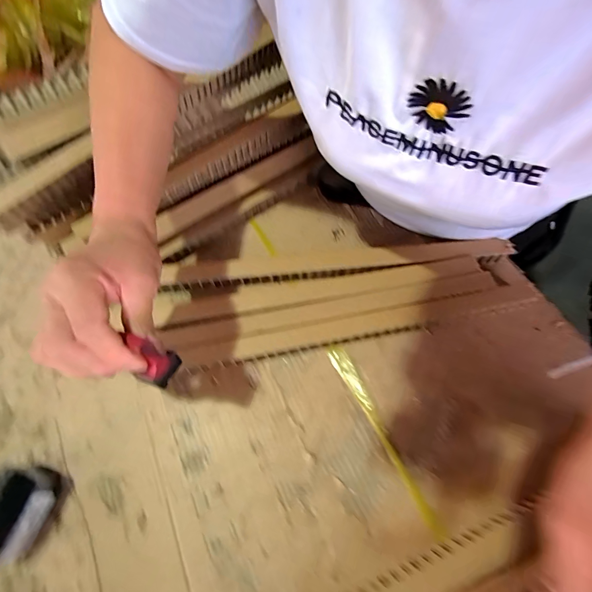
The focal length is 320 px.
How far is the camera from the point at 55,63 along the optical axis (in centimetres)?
64.9

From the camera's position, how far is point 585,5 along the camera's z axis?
14.4cm

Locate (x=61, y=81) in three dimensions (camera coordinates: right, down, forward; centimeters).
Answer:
(-32.9, -30.1, 46.0)

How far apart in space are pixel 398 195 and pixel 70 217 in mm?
397

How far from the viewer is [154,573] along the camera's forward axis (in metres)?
0.301

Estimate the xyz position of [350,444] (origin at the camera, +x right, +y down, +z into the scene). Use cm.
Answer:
(6.1, 16.4, 34.5)

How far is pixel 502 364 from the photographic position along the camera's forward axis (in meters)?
0.376

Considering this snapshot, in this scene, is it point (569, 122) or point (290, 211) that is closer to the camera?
point (569, 122)

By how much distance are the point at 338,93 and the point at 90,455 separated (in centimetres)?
43.4

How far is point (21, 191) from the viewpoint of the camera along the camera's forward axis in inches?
14.48

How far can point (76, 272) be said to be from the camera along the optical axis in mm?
228

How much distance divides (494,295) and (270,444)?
0.322m

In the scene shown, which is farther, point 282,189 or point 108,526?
point 282,189

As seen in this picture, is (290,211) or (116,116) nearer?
(116,116)

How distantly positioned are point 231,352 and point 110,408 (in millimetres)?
155

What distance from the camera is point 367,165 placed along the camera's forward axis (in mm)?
280

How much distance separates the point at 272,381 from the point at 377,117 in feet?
0.951

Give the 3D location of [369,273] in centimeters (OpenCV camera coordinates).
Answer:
(10.0, -3.0, 42.6)

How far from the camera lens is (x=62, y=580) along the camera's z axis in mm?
303

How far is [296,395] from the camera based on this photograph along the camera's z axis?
0.372 metres

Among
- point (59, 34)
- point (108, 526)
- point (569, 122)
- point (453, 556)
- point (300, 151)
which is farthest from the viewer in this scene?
point (59, 34)

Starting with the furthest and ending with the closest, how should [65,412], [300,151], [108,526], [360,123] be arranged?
[300,151] → [65,412] → [108,526] → [360,123]

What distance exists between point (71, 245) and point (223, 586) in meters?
0.427
